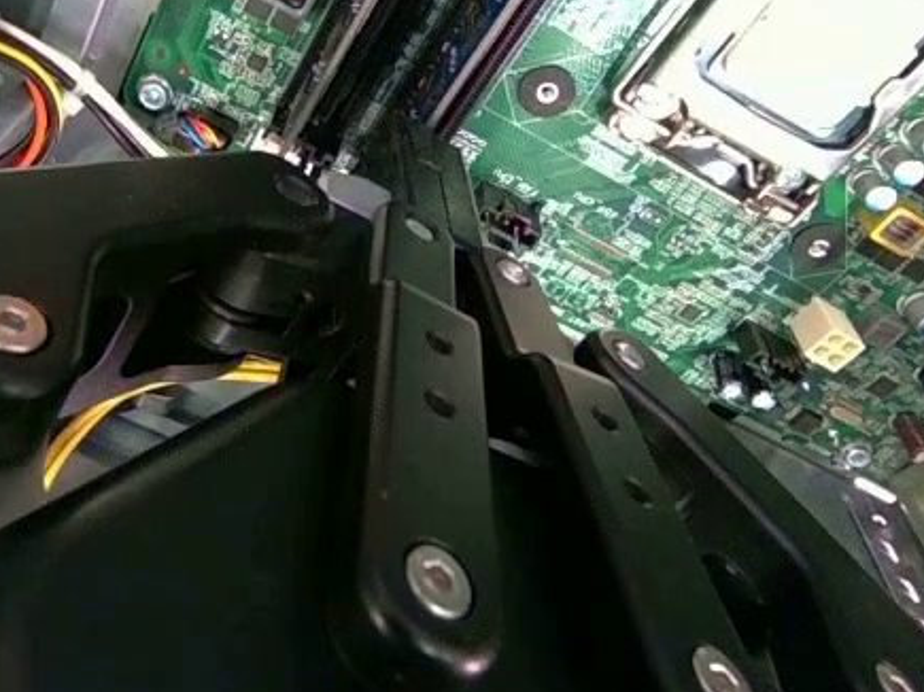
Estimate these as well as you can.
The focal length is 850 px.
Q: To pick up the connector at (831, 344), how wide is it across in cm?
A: ~1.4cm
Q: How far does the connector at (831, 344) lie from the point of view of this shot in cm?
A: ~19.3cm
